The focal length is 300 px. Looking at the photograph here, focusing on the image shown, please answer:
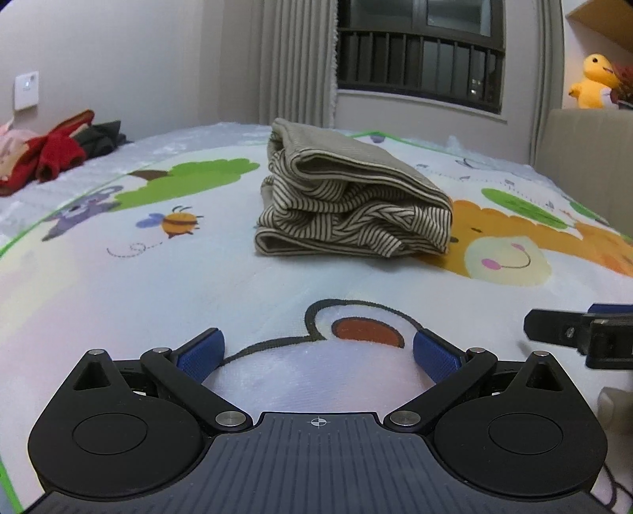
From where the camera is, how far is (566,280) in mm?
221

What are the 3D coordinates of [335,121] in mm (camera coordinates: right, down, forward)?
(131, -1093, 2125)

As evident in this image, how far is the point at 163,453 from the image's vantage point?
0.140ft

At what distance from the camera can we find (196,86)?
1.55 m

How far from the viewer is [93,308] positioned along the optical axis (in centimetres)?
15.5

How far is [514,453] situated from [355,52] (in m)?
2.55

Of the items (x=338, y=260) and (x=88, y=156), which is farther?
(x=88, y=156)

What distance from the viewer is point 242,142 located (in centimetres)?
86.4

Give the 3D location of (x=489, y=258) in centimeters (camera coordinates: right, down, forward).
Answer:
(16.0, -0.3, 24.5)

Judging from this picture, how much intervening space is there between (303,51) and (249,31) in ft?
1.62

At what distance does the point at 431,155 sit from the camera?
2.312 feet

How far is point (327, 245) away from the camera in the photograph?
0.23m

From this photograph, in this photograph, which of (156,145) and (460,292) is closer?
(460,292)

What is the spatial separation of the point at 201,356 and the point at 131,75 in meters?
1.74

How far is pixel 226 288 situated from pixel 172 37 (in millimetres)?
1898

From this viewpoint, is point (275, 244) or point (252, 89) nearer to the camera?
point (275, 244)

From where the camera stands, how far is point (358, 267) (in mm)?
226
